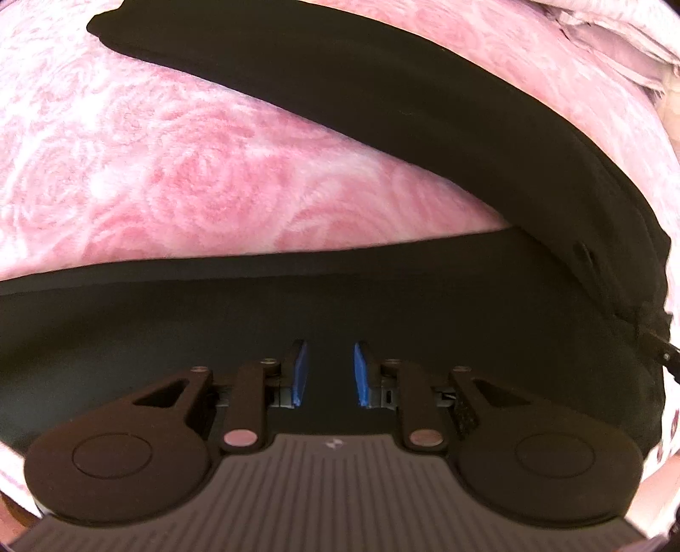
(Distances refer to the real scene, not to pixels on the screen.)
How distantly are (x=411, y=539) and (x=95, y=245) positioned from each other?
252mm

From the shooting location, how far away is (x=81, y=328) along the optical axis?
172 millimetres

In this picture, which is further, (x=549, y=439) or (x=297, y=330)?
(x=297, y=330)

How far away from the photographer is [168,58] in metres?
0.226

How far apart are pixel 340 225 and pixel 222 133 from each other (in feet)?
0.397

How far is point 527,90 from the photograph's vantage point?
0.998 ft

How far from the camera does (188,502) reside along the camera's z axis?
0.039 metres

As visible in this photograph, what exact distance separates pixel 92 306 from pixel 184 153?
5.32 inches

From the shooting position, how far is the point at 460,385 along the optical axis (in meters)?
0.083

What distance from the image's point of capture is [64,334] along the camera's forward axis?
16.8cm

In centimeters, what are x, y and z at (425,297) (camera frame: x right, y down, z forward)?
(6.2, 1.7, 21.3)

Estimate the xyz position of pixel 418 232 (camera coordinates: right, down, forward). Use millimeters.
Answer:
(62, -30, 228)

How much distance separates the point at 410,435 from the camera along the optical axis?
61 millimetres

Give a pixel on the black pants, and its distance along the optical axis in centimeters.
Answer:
(425,128), 23.7 centimeters

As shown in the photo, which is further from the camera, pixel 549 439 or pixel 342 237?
pixel 342 237

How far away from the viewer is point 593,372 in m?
0.218

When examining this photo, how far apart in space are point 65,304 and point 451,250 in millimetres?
296

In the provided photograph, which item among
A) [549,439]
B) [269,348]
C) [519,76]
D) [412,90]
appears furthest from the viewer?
[519,76]
